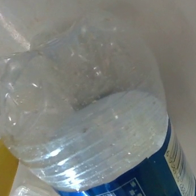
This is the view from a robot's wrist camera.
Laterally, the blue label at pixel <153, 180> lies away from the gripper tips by 0.5 inches to the right.
